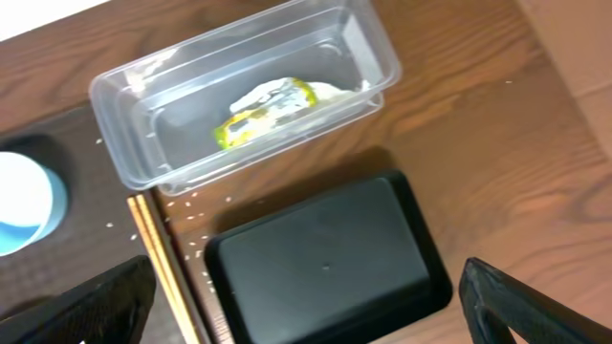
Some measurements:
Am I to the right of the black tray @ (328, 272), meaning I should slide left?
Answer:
No
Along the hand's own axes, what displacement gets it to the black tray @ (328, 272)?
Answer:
Right 32 mm; down 220 mm; forward 242 mm
